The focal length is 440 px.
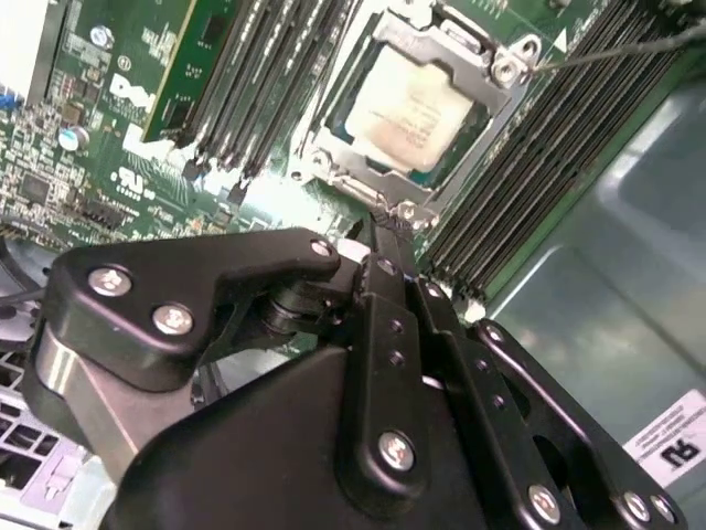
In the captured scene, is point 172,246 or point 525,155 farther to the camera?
point 525,155

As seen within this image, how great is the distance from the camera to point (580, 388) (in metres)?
0.159

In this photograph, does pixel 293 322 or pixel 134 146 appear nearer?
pixel 293 322

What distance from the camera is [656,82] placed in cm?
17.8

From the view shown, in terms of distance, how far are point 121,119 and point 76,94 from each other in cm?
1.9

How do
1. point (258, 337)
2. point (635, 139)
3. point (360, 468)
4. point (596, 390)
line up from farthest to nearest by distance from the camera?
1. point (635, 139)
2. point (596, 390)
3. point (258, 337)
4. point (360, 468)

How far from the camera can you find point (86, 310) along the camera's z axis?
0.205 feet

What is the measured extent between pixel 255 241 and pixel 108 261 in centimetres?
3.4

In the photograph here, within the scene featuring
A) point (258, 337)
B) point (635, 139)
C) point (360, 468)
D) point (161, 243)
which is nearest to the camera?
point (360, 468)

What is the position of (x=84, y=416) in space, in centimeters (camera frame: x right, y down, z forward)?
(-4.1, 2.4, 6.7)

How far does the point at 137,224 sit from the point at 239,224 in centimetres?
5.0

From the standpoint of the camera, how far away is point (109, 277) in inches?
2.70

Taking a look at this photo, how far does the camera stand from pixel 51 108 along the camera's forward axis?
0.184 metres

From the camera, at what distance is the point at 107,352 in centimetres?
6.4

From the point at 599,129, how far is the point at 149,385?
0.653ft

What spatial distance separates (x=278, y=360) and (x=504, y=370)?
0.178 m

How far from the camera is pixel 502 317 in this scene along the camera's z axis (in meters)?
0.220

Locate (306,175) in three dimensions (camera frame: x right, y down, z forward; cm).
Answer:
(-2.0, -4.0, 19.7)

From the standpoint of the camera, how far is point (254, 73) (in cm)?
17.6

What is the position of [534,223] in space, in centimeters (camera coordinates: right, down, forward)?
(8.7, -1.9, 20.7)

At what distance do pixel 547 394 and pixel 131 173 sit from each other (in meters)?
0.188

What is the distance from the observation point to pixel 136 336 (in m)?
0.063
